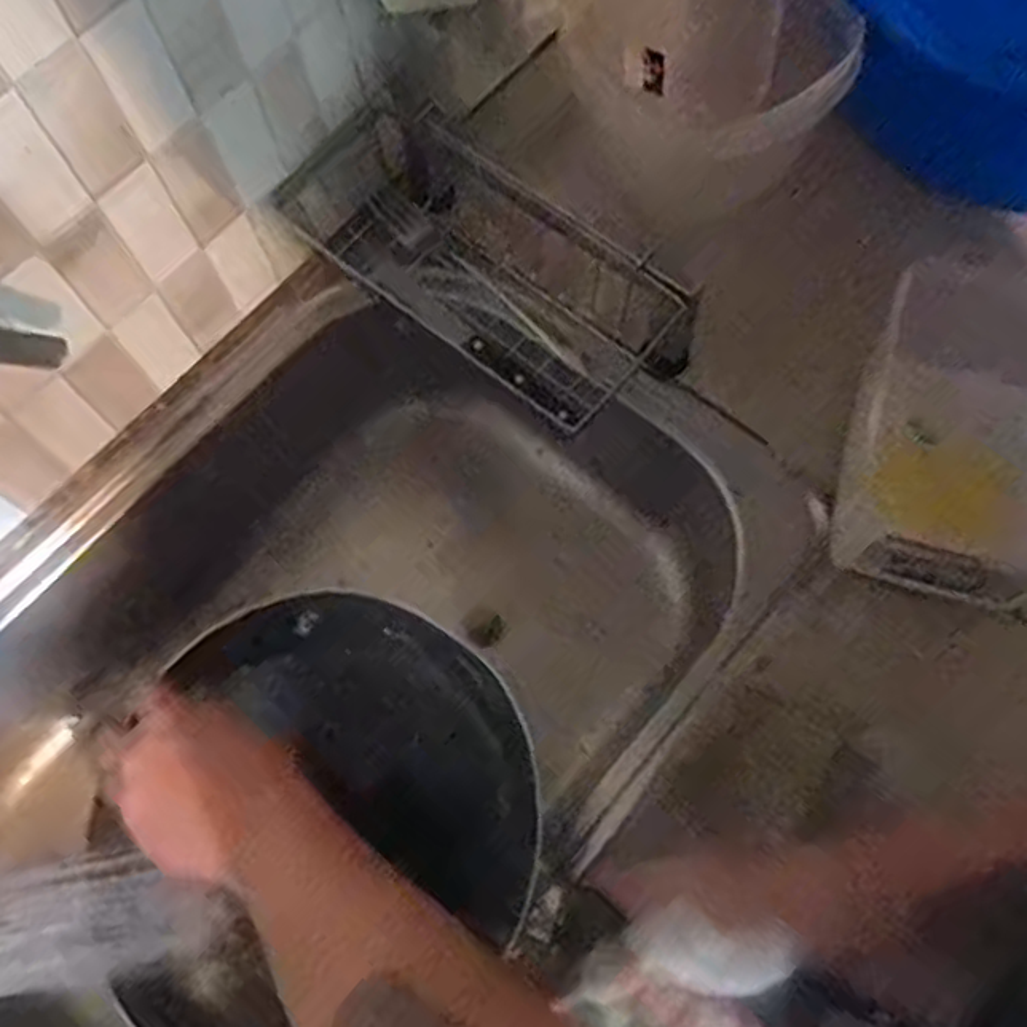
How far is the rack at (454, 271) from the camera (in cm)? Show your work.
Edges: (323, 143), (637, 372)
Actual size ≈ 25.7 cm
Size in the image = √((637 - 323)² + (372 - 143)²) = 389 px
Focal length ≈ 900 px
Distance from the camera = focal length · actual size / size in the image = 900 · 25.7 / 389 = 59.5 cm
